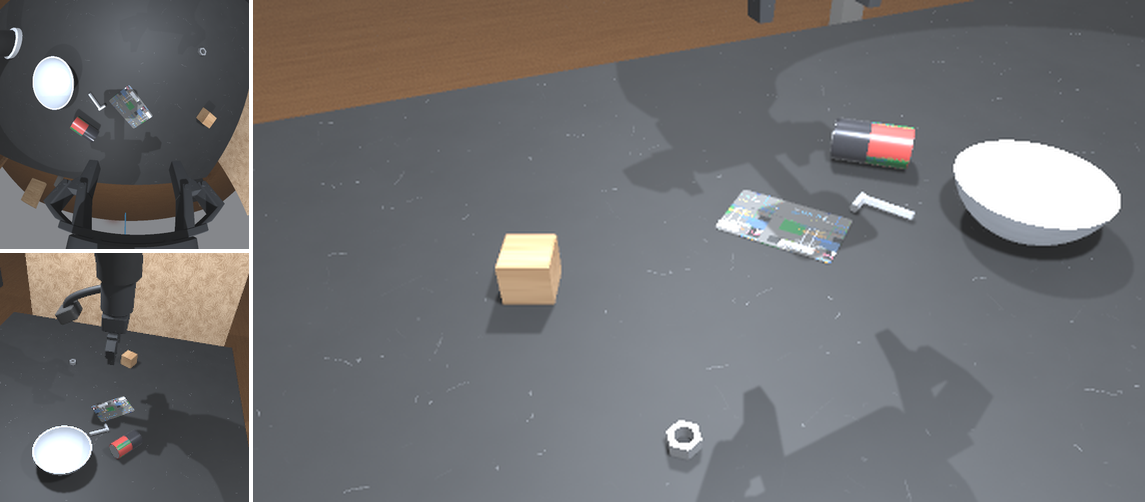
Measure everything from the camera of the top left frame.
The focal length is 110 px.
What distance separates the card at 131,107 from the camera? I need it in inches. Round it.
It's roughly 9 inches from the lens.
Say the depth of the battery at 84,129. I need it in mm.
The depth is 234 millimeters.
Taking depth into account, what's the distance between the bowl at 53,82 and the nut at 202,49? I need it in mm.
Best guess: 328 millimeters.
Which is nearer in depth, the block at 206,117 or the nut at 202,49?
That would be the nut.
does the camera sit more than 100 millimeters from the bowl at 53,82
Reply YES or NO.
YES
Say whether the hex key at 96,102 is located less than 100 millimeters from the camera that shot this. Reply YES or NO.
NO
